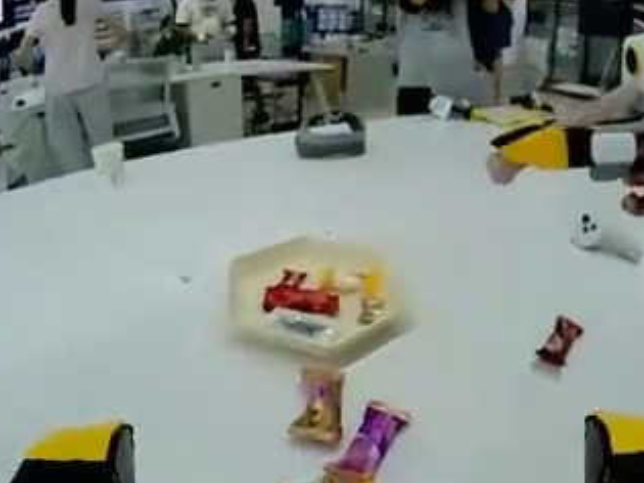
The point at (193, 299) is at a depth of 498 millimeters.
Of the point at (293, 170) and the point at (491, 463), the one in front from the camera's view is the point at (491, 463).
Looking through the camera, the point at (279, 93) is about 3790 millimeters away.
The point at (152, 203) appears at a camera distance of 752 millimeters.
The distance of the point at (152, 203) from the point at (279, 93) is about 3298 millimeters.
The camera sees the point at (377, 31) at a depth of 5156 millimeters.
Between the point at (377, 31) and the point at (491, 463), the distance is 5690 millimeters.
